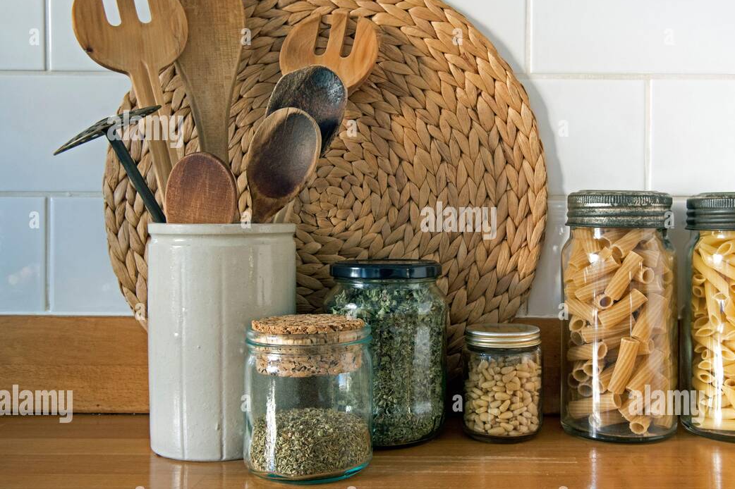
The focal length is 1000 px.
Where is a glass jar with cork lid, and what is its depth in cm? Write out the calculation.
Location: (308, 397)
Endpoints: (306, 481), (310, 314)
Apparent size = sqrt((310 - 306)^2 + (481 - 314)^2) = 167 px
True size ≈ 12.1 cm
Depth = focal length * true size / apparent size = 1000 * 12.1 / 167 = 72.5 cm
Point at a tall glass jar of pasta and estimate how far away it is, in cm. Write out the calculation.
Location: (618, 317)
Endpoints: (618, 191), (620, 440)
Apparent size = sqrt((620 - 618)^2 + (440 - 191)^2) = 249 px
True size ≈ 20.1 cm
Depth = focal length * true size / apparent size = 1000 * 20.1 / 249 = 80.7 cm
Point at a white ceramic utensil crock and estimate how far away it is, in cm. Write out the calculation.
Location: (209, 328)
Endpoints: (180, 459), (233, 224)
Apparent size = sqrt((233 - 180)^2 + (459 - 224)^2) = 241 px
True size ≈ 18.3 cm
Depth = focal length * true size / apparent size = 1000 * 18.3 / 241 = 75.9 cm
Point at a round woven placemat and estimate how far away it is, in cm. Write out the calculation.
Location: (381, 149)
Endpoints: (125, 106), (543, 179)
Apparent size = sqrt((543 - 125)^2 + (179 - 106)^2) = 424 px
True size ≈ 37.6 cm
Depth = focal length * true size / apparent size = 1000 * 37.6 / 424 = 88.7 cm
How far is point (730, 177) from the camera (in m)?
0.906
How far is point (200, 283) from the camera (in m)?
0.752
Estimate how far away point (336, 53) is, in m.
0.862
